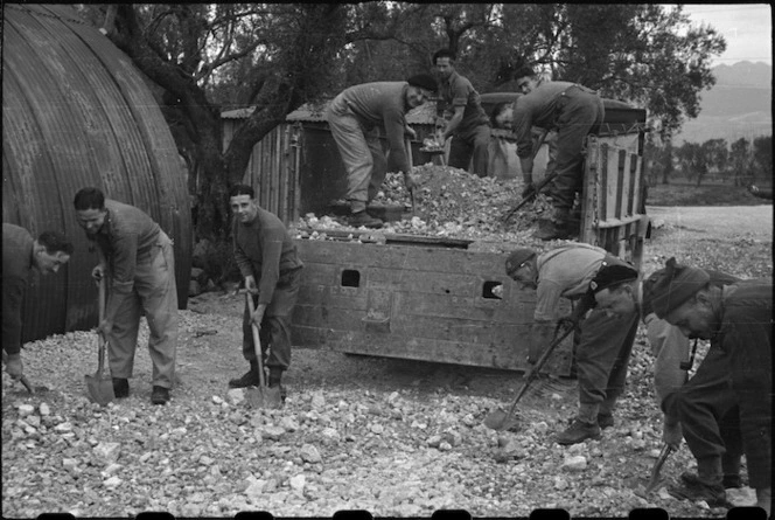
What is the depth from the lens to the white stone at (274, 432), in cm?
580.5
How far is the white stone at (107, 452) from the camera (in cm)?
527.3
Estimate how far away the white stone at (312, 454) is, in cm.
550.4
